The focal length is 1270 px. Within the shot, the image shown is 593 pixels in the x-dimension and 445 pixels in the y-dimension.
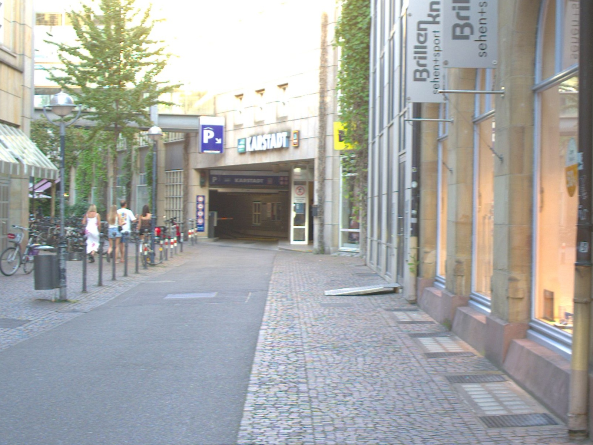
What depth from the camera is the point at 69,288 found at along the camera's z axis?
21494 millimetres

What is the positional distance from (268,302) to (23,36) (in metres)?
19.1

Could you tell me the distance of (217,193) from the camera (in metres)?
56.7

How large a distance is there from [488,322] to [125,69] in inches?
1131

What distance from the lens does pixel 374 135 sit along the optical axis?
110ft

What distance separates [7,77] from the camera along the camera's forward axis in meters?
33.8

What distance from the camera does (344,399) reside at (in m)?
10.0

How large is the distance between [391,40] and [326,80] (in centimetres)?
1505

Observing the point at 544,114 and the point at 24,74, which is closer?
the point at 544,114

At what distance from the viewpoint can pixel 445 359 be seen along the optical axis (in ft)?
41.3

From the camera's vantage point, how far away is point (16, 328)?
54.6ft

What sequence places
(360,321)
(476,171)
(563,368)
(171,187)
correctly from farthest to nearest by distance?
(171,187) → (360,321) → (476,171) → (563,368)

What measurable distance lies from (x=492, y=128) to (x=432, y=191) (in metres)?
4.54

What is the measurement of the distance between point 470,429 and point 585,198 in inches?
85.2

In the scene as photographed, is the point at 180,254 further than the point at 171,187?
No

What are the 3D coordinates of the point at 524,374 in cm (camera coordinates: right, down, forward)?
(193, 128, 1077)

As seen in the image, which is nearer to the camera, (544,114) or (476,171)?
(544,114)

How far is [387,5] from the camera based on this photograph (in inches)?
1247

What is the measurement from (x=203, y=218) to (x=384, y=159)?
1903cm

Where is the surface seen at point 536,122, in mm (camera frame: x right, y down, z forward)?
(2118, -873, 11217)

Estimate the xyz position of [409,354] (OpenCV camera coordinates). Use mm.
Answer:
(1143, 1330, 12885)

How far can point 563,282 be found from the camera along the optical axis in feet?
36.9

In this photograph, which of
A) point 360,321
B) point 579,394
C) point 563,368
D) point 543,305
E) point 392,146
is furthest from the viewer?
point 392,146
